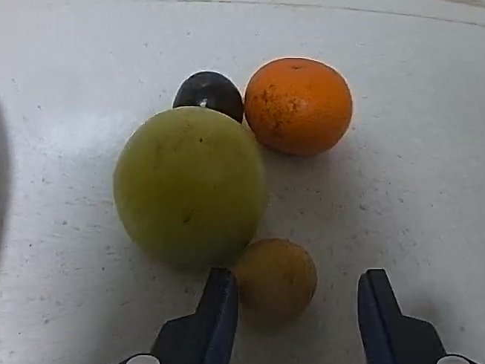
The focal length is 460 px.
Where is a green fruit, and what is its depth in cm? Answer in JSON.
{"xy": [189, 175], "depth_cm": 12.1}
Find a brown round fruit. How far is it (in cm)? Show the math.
Location: (275, 273)
Edges: (268, 239), (284, 323)
Span in the image = sqrt((284 - 268)^2 + (323 - 239)^2) = 86 px
True span: about 2.5 cm
Depth = focal length * true span / span in the image = 460 * 2.5 / 86 = 13.4 cm
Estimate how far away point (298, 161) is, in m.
0.185
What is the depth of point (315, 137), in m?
0.169
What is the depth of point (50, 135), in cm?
16.5
